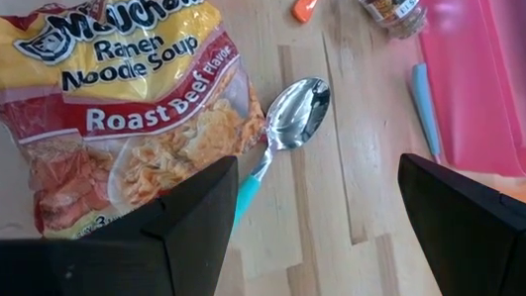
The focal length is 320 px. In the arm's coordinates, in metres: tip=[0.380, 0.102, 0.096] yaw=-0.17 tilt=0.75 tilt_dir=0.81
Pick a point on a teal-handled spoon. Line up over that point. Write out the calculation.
Teal-handled spoon: pixel (297, 115)
Spot straight below the gripper: (230, 184)
Error right in the picture ≈ 0.040 m
Error up in the picture ≈ 0.046 m
Picture right, in the arm's axes = (cos(yaw), sin(yaw)) = (cos(-0.17), sin(-0.17)) = (0.986, -0.169)
Picture up, in the arm's axes = (-sin(yaw), cos(yaw)) = (0.169, 0.986)
Move = error right · picture right + error up · picture up = 0.040 · (0.986, -0.169) + 0.046 · (0.169, 0.986) = (0.047, 0.039) m
Target = tip + move = (0.380, 0.102) + (0.047, 0.039) = (0.427, 0.141) m
Length of the move = √(0.047² + 0.039²) = 0.061 m
Lined up already (within 0.02 m)? 0.061 ≥ 0.02, so no
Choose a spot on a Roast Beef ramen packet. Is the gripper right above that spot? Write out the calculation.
Roast Beef ramen packet: pixel (129, 111)
Spot straight below the gripper: (230, 184)
Error right in the picture ≈ -0.062 m
Error up in the picture ≈ 0.028 m
Picture right, in the arm's axes = (cos(yaw), sin(yaw)) = (cos(-0.17), sin(-0.17)) = (0.986, -0.169)
Picture up, in the arm's axes = (-sin(yaw), cos(yaw)) = (0.169, 0.986)
Move = error right · picture right + error up · picture up = -0.062 · (0.986, -0.169) + 0.028 · (0.169, 0.986) = (-0.056, 0.038) m
Target = tip + move = (0.380, 0.102) + (-0.056, 0.038) = (0.324, 0.140) m
Length of the move = √((-0.056)² + 0.038²) = 0.068 m
Lined up (within 0.02 m)? 0.068 ≥ 0.02, so no
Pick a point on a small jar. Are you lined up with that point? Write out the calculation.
Small jar: pixel (391, 1)
Spot straight below the gripper: (230, 184)
Error right in the picture ≈ 0.120 m
Error up in the picture ≈ 0.151 m
Picture right, in the arm's axes = (cos(yaw), sin(yaw)) = (cos(-0.17), sin(-0.17)) = (0.986, -0.169)
Picture up, in the arm's axes = (-sin(yaw), cos(yaw)) = (0.169, 0.986)
Move = error right · picture right + error up · picture up = 0.120 · (0.986, -0.169) + 0.151 · (0.169, 0.986) = (0.144, 0.129) m
Target = tip + move = (0.380, 0.102) + (0.144, 0.129) = (0.524, 0.231) m
Length of the move = √(0.144² + 0.129²) = 0.193 m
Lined up (within 0.02 m)? 0.193 ≥ 0.02, so no
